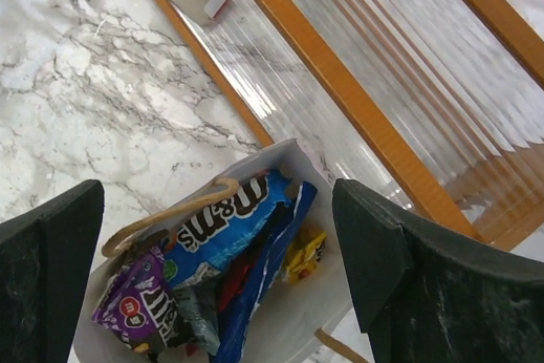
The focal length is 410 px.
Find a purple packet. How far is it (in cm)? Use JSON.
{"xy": [137, 304], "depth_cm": 22.8}
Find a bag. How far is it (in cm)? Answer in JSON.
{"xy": [282, 341], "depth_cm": 23.6}
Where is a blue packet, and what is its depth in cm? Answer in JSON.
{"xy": [236, 317], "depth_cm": 23.8}
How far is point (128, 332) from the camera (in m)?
0.23
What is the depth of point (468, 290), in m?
0.07
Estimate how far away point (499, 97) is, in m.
0.44
